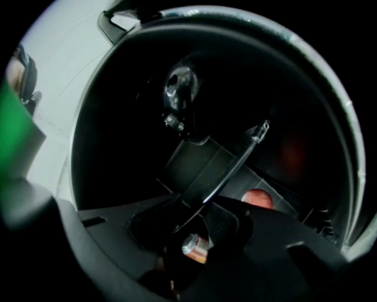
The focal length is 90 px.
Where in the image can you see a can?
(194, 248)

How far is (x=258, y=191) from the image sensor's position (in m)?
0.17

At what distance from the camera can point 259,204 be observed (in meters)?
0.15

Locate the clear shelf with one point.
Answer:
[235,162]
